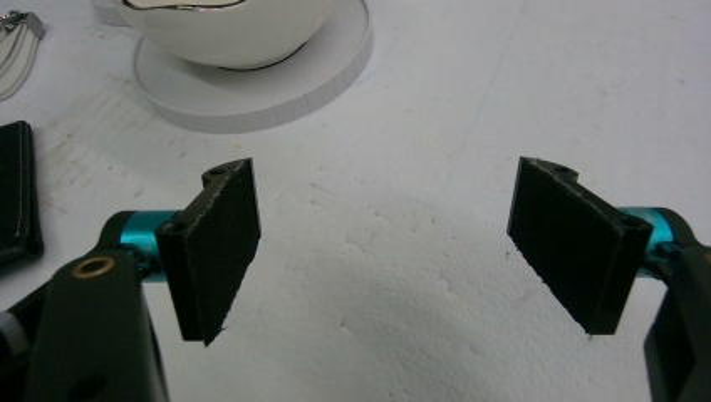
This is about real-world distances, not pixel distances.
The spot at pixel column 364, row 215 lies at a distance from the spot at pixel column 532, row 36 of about 0.176 m.
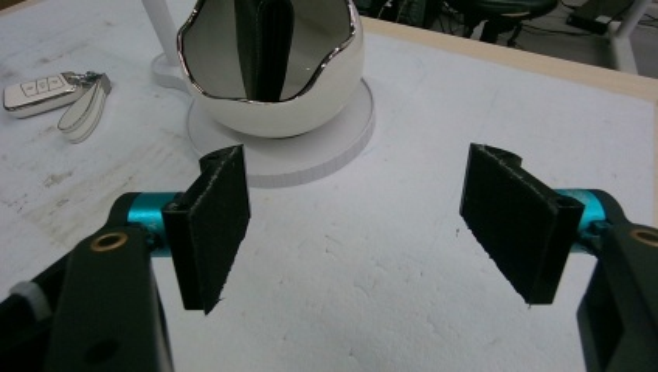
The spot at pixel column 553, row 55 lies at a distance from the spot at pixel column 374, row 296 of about 1.759 m.
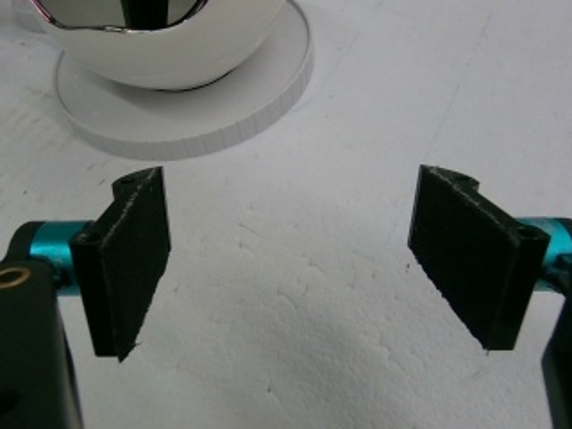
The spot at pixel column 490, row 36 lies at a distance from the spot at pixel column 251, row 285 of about 0.220 m.
